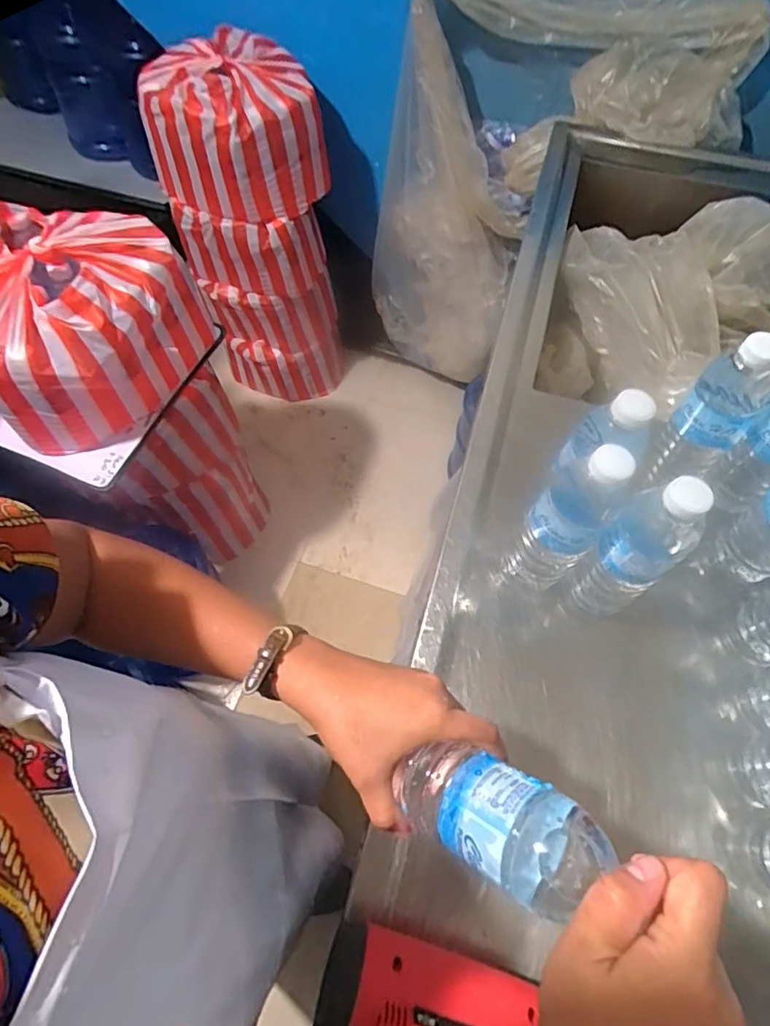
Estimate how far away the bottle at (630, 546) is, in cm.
47.1
